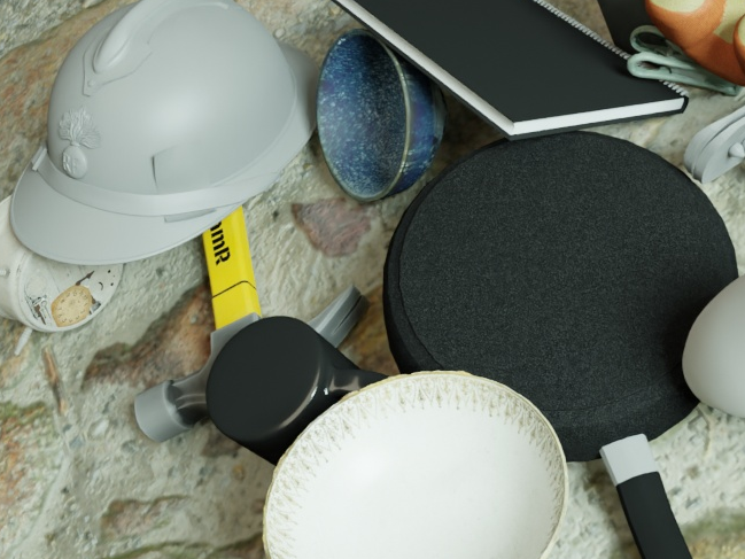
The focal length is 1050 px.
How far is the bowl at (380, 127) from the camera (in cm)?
71.8
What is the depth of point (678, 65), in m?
0.65
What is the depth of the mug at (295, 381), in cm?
62.5
